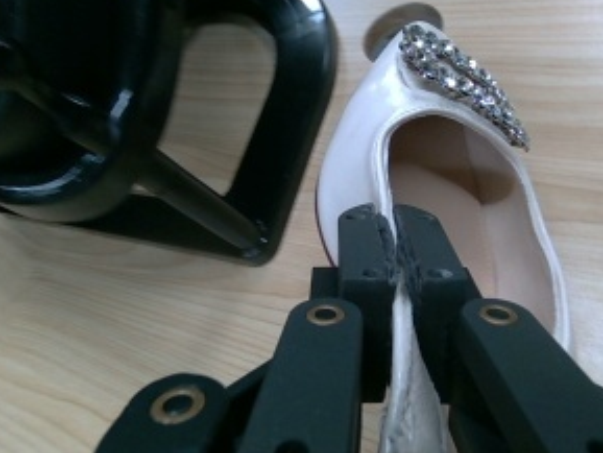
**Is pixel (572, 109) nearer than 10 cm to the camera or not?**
no

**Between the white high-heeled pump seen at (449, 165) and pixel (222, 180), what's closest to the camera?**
the white high-heeled pump seen at (449, 165)

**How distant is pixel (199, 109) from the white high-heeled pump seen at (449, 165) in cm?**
21.0 cm

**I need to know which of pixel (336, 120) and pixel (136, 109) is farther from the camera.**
pixel (336, 120)

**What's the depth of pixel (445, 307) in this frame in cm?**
7.9 cm

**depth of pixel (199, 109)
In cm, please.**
32.8 cm

